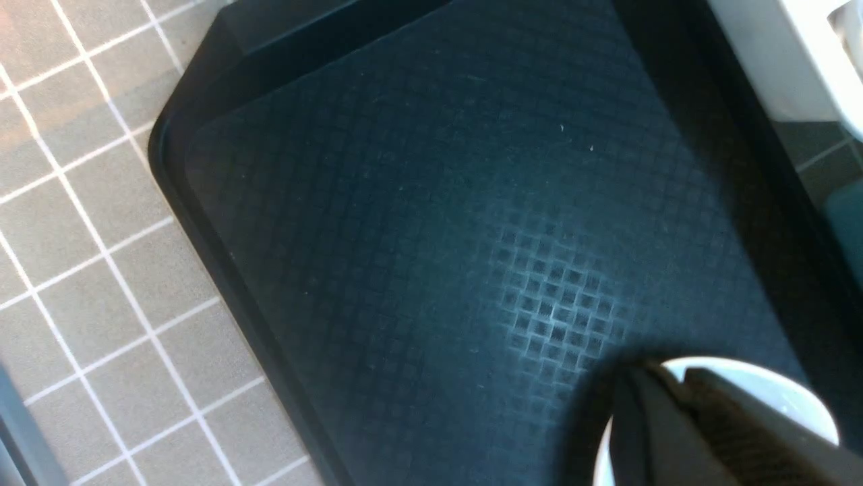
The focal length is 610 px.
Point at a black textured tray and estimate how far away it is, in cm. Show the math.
Location: (489, 220)
Edges: (194, 243), (828, 239)
Span in pixels = √((828 − 194)² + (243 − 239)²) = 634 px
Real span ≈ 34.4 cm
Distance = focal length × real span / span in pixels = 610 × 34.4 / 634 = 33.1 cm
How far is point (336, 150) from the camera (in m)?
0.328
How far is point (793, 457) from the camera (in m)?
0.082
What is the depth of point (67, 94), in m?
0.320
